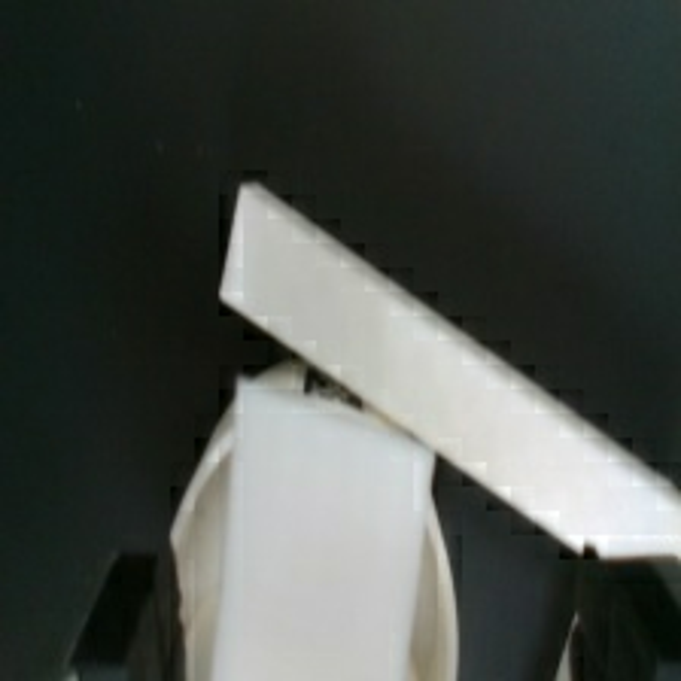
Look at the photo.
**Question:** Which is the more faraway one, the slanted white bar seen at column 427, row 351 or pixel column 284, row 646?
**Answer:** the slanted white bar seen at column 427, row 351

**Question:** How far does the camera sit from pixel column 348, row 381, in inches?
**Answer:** 6.0 in

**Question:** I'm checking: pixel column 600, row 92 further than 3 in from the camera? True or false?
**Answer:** true

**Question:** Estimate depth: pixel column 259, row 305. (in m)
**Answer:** 0.150 m

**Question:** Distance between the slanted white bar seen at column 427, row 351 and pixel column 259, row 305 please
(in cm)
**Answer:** 5.4 cm

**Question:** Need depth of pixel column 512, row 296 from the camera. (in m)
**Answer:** 0.183 m

